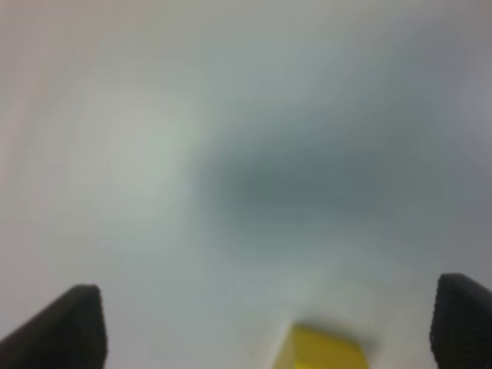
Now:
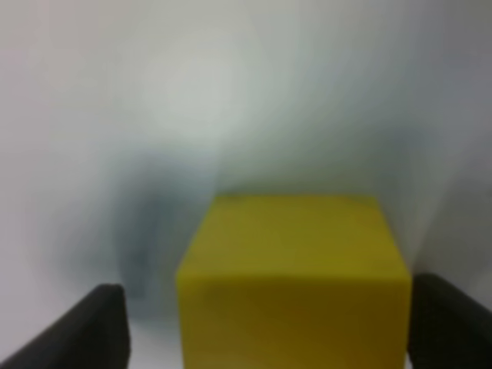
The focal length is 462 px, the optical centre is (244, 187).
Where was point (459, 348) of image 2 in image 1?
on the gripper
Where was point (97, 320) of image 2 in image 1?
on the gripper
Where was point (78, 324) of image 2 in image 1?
on the gripper
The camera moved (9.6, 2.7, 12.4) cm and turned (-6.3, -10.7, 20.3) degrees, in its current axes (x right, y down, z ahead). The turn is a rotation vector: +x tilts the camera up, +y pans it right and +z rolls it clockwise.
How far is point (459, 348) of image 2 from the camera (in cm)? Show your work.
In image 1: it moves with the camera, so can't triangulate
Depth by eye ≈ 10.3 cm
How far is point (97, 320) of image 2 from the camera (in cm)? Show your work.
In image 1: it moves with the camera, so can't triangulate
Depth by eye ≈ 11.0 cm
